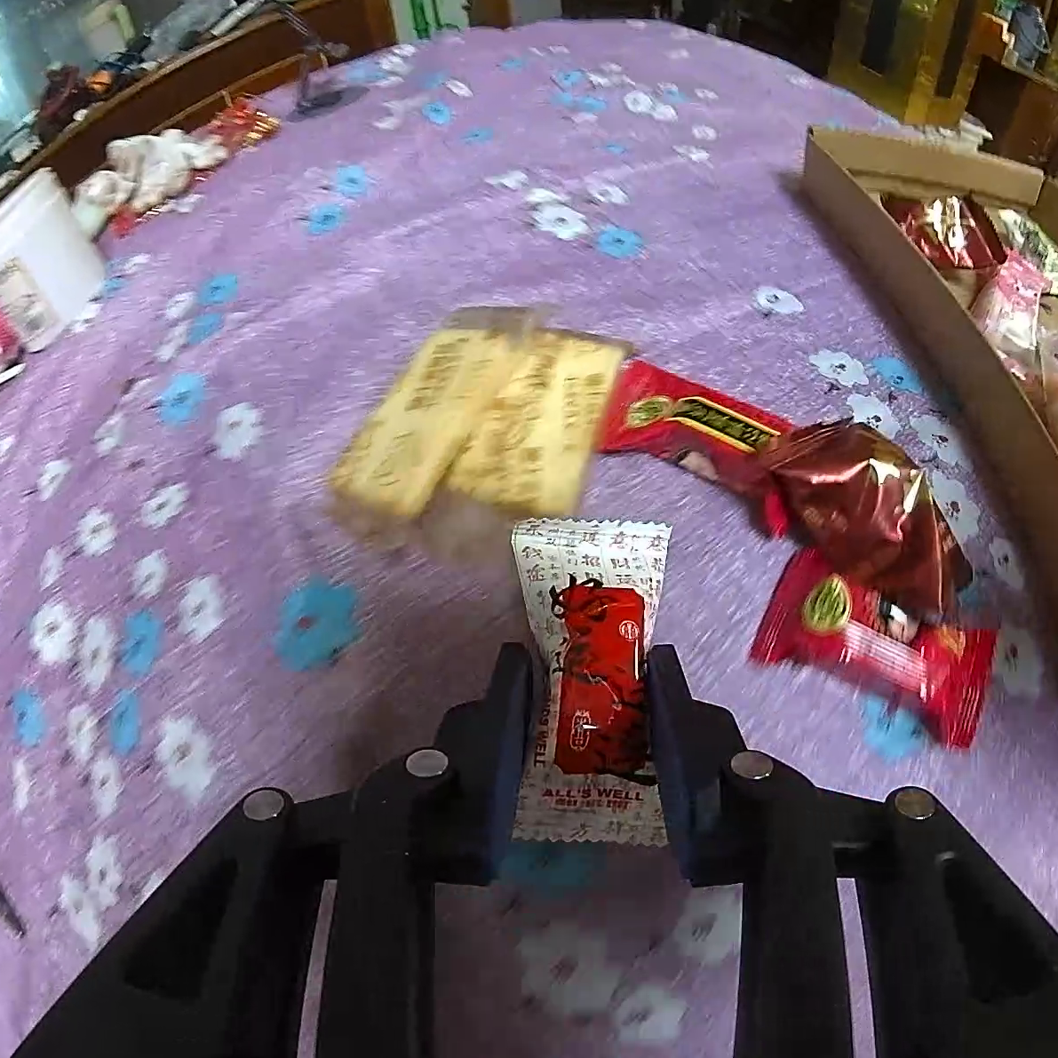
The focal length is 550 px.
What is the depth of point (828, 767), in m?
0.116
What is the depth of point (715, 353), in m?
0.181
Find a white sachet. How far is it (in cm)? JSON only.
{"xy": [592, 615], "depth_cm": 11.6}
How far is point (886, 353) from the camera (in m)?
0.182
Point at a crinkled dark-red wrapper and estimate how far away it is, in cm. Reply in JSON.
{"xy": [859, 499], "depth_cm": 12.5}
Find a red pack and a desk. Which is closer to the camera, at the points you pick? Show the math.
Red pack: pixel (690, 425), depth ≈ 14.5 cm
Desk: pixel (503, 198), depth ≈ 23.1 cm
Compare the depths: 14.5 < 23.1
Closer to the camera: red pack
